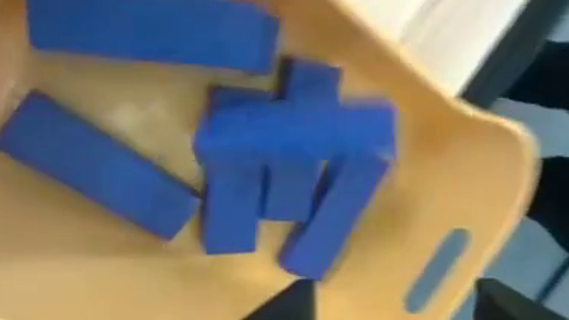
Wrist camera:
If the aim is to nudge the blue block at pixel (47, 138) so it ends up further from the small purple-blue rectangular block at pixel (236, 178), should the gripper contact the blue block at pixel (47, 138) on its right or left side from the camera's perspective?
right
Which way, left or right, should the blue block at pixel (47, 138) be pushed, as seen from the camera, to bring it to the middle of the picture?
right
